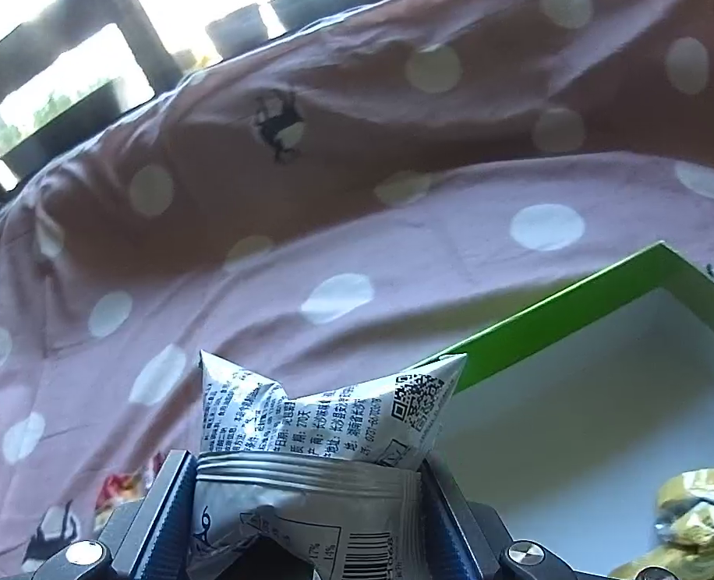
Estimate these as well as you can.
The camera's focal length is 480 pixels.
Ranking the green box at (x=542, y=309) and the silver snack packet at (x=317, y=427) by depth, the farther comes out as the green box.
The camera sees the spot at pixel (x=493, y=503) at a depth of 24 centimetres.
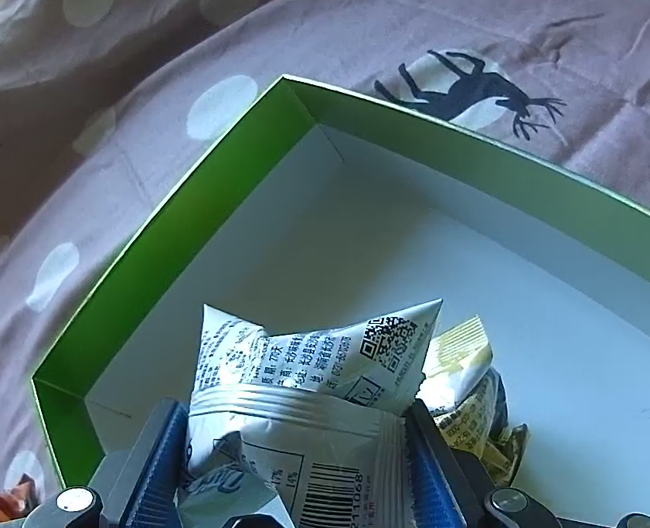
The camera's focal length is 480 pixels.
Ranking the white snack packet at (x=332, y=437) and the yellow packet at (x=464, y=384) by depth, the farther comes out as the yellow packet.
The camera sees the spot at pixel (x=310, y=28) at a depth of 36 centimetres.
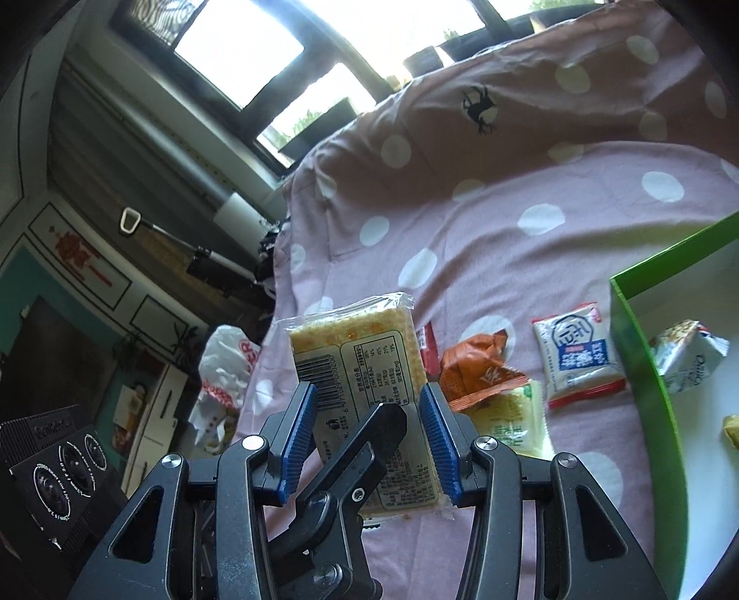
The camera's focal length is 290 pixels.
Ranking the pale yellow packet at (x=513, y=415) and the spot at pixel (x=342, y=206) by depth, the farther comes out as the spot at pixel (x=342, y=206).
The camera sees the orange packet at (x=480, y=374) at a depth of 21 centimetres.
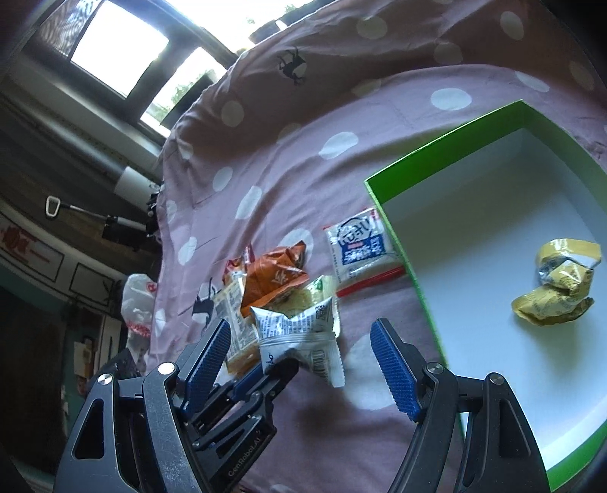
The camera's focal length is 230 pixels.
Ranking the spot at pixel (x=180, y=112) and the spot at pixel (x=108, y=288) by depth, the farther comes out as the spot at pixel (x=108, y=288).
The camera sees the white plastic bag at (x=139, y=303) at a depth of 72 centimetres.
